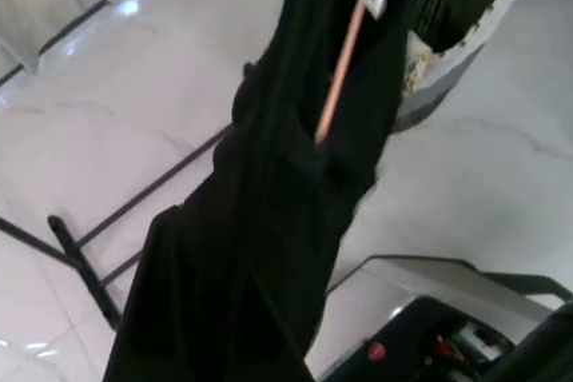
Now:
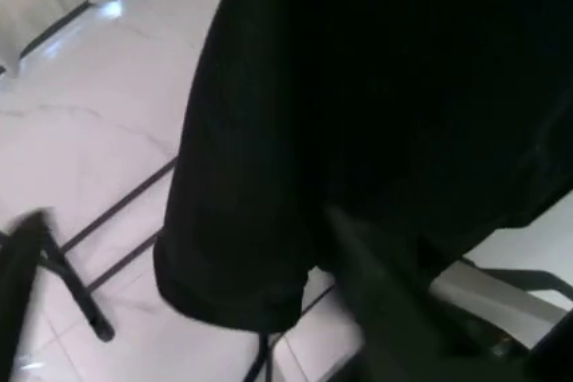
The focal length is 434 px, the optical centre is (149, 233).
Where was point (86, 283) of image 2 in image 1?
[100, 277]
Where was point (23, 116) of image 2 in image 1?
[41, 113]
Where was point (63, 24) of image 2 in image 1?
[80, 22]
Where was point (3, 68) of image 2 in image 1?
[22, 66]
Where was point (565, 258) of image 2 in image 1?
[571, 261]
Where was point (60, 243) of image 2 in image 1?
[76, 238]
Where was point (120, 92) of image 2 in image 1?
[136, 90]
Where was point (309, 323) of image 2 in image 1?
hidden
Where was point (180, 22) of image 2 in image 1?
[195, 20]
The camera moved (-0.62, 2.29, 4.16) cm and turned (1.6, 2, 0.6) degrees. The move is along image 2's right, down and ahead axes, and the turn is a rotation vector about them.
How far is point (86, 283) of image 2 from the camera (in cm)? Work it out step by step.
Match in image 1: (100, 277)
Lens distortion: small
Corrected for the turn = (100, 277) rotated by (-1.6, -2, -0.6) degrees = (85, 290)
Parallax in y = 290 - 283 = 7 px, too small to triangulate
Depth ~ 113.0 cm
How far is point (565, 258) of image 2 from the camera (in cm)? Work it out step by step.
Match in image 1: (571, 261)
Lens distortion: too large to triangulate
Depth ~ 88.5 cm
